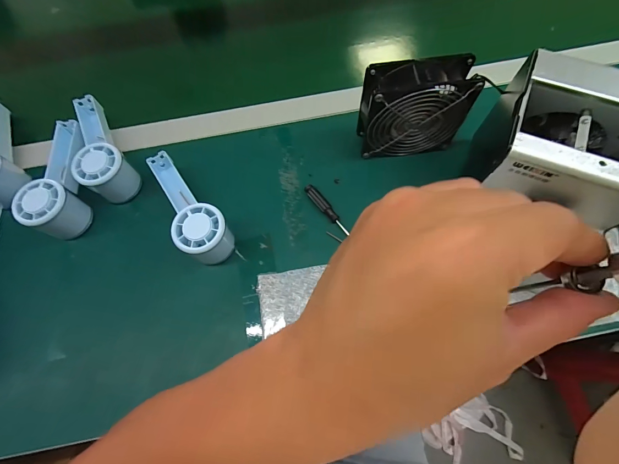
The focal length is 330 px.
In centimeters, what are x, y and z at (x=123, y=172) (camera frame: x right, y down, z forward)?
(-22.6, -7.2, 39.6)

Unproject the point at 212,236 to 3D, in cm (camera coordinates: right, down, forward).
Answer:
(-10.4, 0.4, 34.8)

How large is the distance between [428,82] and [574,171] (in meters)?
0.156

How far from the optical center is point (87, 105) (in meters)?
0.443

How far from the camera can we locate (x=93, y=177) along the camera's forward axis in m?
0.382

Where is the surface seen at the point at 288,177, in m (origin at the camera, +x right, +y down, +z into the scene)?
(-0.028, -0.071, 0.429)

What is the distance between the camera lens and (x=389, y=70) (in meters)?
0.352

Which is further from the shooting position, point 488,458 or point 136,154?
point 488,458

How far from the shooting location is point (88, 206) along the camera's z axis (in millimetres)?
414

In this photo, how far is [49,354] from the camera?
0.381m

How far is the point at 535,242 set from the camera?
93 millimetres

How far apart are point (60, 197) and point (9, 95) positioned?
3.104 feet

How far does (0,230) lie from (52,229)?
0.104m

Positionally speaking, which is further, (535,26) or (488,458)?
(535,26)

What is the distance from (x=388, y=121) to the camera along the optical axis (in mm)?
371

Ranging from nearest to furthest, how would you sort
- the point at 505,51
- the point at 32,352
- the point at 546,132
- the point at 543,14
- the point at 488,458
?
1. the point at 546,132
2. the point at 32,352
3. the point at 488,458
4. the point at 543,14
5. the point at 505,51

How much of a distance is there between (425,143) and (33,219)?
462mm

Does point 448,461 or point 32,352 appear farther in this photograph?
point 448,461

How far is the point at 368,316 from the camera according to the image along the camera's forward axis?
10.4 cm

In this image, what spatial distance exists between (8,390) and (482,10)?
6.548 feet

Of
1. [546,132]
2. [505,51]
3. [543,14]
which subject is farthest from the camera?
[505,51]

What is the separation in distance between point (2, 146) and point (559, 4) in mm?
1775

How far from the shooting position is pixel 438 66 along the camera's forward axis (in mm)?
340
